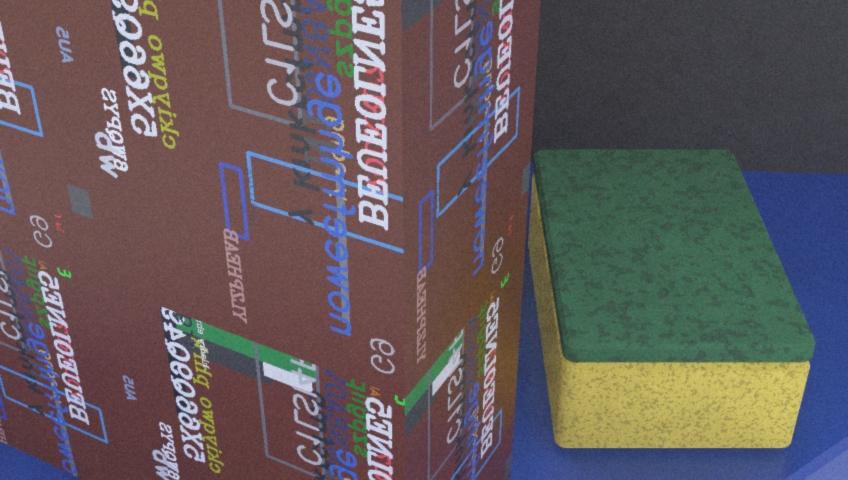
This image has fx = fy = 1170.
### How long would a straight line from the point at (507, 458) to the point at (45, 140) be (cm)?
~13.1 cm

### How long would a straight line from the point at (610, 334) to the point at (402, 66) be (cm)?
~12.5 cm

### How long would a straight line from the point at (298, 74) to the sponge seen at (662, 303) be (cm)?
~13.7 cm

### How long would a straight line from the point at (194, 441) to the point at (93, 60) be (cm)?
~9.0 cm

